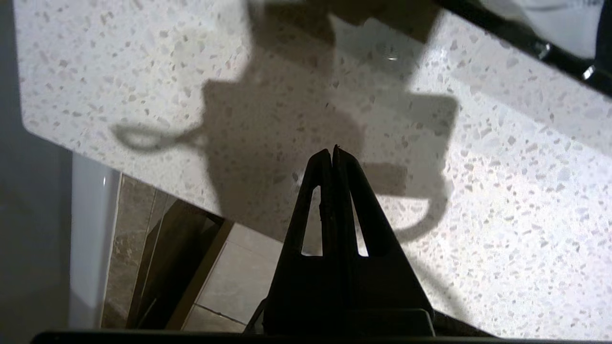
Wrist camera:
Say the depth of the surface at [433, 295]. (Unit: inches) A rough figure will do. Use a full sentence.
The range from the camera to the surface at [433, 295] is 8 in.
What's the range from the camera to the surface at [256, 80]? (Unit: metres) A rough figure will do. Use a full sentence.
The distance from the camera to the surface at [256, 80] is 0.14 m.
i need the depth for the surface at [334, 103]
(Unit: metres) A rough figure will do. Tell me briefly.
The surface at [334, 103] is at a depth of 0.14 m.
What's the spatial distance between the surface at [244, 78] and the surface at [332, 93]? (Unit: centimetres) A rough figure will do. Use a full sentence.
The segment joining the surface at [244, 78] and the surface at [332, 93] has a length of 4 cm.
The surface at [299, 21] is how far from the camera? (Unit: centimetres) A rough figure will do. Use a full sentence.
The surface at [299, 21] lies at roughly 13 cm from the camera.
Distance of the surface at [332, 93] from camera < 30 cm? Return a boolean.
true
